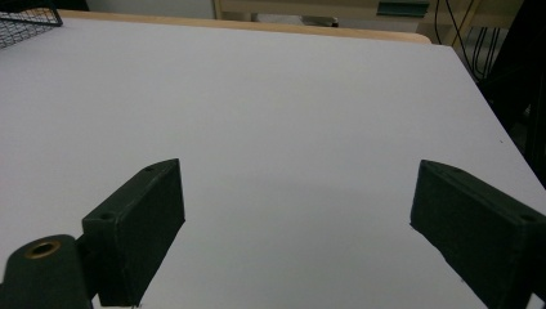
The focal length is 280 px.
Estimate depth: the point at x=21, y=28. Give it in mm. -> 444 mm
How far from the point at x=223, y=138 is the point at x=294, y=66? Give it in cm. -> 15.2 cm
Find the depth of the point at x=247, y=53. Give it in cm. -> 36.8 cm
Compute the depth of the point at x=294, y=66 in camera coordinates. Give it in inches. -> 13.3 in
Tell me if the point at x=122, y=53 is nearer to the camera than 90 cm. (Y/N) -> Y
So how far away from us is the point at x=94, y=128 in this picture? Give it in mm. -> 250 mm
